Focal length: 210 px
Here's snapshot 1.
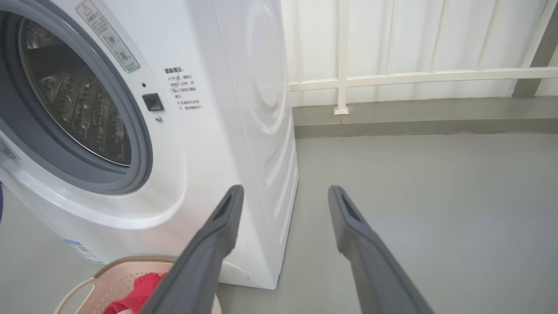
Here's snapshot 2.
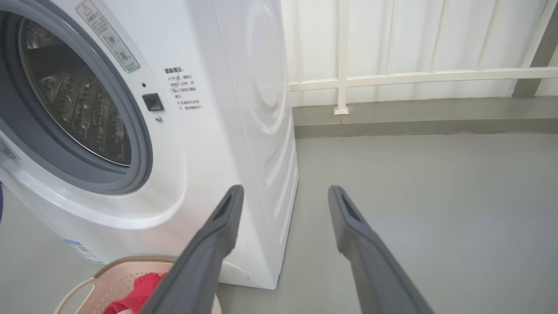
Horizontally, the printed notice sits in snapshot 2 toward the left.
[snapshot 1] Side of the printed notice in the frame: left.
